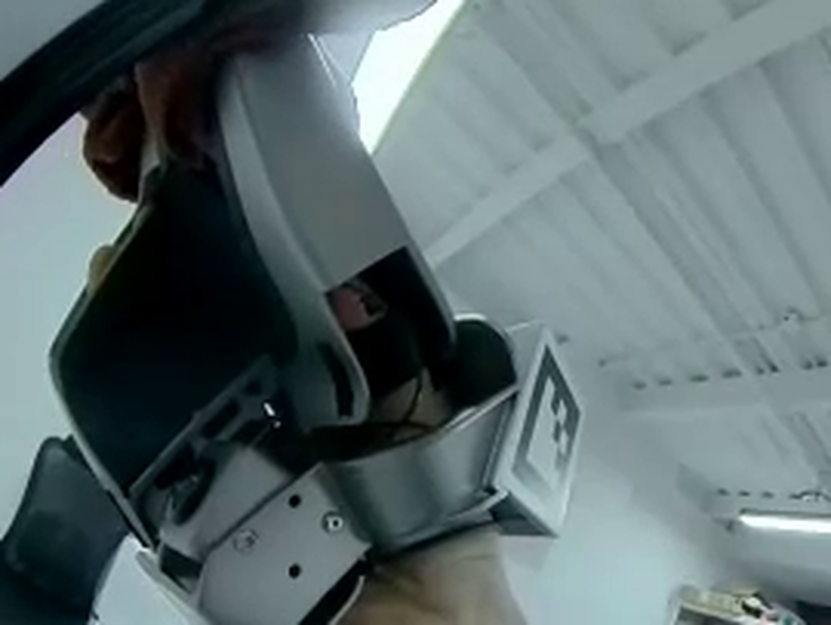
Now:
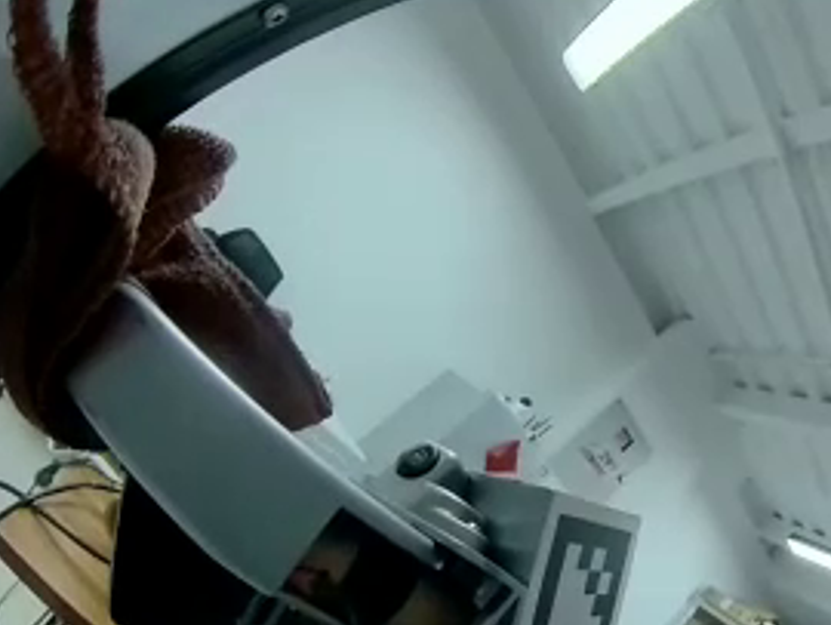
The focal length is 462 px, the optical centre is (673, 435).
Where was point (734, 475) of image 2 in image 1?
[666, 472]
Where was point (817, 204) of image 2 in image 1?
[649, 192]
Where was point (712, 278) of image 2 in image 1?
[573, 294]
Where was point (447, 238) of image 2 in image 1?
hidden
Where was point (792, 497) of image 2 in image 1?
[730, 472]
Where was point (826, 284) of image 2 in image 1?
[685, 269]
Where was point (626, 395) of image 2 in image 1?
hidden
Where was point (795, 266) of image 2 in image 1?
[649, 258]
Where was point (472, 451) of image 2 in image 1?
hidden
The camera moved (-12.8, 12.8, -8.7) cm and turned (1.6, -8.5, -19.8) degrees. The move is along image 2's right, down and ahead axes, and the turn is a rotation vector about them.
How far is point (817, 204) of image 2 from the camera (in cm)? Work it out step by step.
Match in image 1: (649, 192)
Lens distortion: too large to triangulate
Depth: about 176.8 cm
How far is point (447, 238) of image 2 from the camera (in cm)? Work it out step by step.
Match in image 1: hidden, so can't triangulate
Depth: about 213.7 cm
